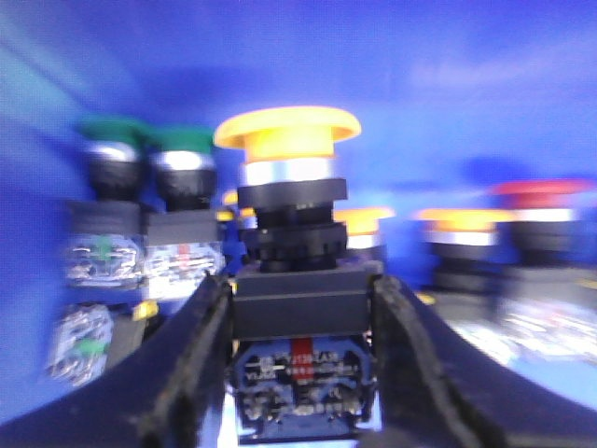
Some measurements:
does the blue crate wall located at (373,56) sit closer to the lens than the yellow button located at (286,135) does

No.

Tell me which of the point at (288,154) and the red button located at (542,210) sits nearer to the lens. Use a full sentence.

Comparing the point at (288,154) and the red button located at (542,210), the smaller distance from the camera belongs to the point at (288,154).

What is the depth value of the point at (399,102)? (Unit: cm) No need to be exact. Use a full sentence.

The point at (399,102) has a depth from the camera of 23 cm.

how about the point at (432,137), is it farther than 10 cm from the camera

Yes.

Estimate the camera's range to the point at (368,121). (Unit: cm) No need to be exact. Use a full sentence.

Along the camera's viewing axis, the point at (368,121) is 24 cm out.

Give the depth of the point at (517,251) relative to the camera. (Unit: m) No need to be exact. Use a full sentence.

The point at (517,251) sits 0.21 m from the camera.

